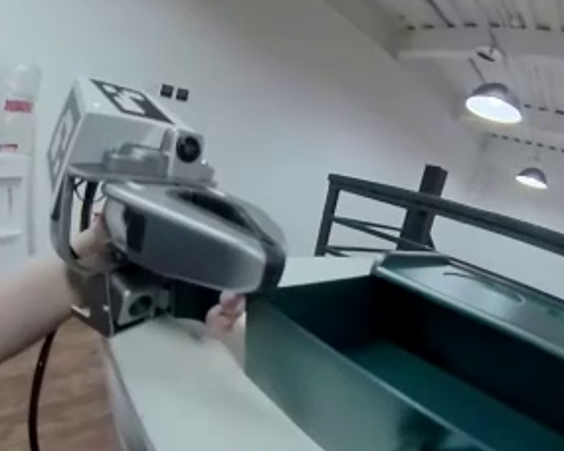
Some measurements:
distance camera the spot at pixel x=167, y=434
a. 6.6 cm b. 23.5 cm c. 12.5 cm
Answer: c
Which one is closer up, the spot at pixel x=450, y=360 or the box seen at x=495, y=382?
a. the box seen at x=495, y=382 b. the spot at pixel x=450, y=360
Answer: a
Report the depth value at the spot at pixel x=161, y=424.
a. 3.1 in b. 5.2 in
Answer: b
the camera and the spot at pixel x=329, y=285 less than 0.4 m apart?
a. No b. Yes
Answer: b
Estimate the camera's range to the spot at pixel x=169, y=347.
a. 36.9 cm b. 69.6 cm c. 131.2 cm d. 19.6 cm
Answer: d
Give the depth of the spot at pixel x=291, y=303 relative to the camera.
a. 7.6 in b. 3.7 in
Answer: a
